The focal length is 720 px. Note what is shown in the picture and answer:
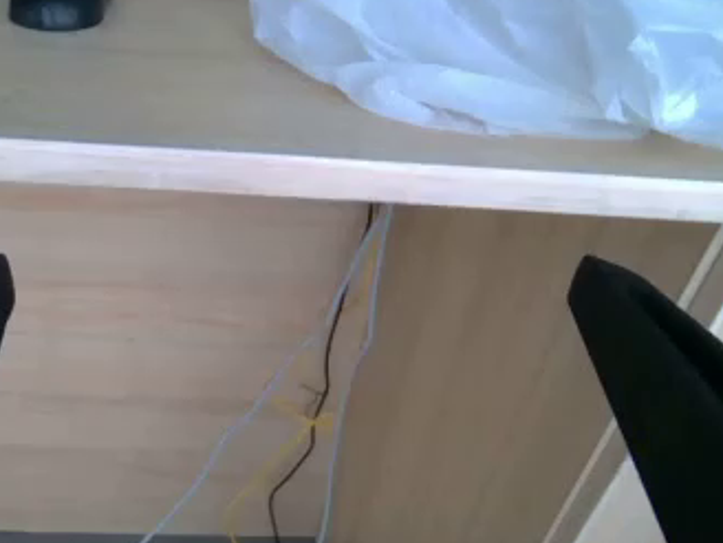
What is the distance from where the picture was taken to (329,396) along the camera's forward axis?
1.004m

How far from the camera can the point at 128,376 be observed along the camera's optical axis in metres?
0.963

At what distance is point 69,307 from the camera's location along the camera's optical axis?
882 mm

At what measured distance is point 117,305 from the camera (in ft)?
2.932

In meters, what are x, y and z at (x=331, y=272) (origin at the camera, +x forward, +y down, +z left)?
(0.919, 0.003, 0.042)

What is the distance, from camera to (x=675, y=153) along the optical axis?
1.147ft

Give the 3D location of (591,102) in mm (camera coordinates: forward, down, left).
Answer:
(305, -66, -89)

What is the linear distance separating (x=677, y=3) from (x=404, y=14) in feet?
0.377

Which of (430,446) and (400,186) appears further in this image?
(430,446)

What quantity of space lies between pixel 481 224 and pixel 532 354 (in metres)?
0.140

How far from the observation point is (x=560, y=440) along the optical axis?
19.73 inches

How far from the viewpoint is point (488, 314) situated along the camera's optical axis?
0.611 meters

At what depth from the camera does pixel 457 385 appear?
26.04 inches

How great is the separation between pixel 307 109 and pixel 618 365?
241mm

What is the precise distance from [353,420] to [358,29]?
2.348ft

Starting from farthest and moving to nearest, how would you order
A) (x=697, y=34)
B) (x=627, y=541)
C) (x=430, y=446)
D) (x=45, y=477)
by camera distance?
(x=45, y=477), (x=430, y=446), (x=627, y=541), (x=697, y=34)

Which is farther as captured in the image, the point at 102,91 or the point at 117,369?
the point at 117,369

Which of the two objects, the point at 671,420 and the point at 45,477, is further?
the point at 45,477

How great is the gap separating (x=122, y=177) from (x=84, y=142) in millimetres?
20

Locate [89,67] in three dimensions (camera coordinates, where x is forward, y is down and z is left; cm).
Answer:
(34.4, -10.2, 13.7)

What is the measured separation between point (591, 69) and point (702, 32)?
3.5cm

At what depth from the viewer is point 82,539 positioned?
3.650ft

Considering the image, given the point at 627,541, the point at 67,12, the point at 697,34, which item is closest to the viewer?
the point at 697,34
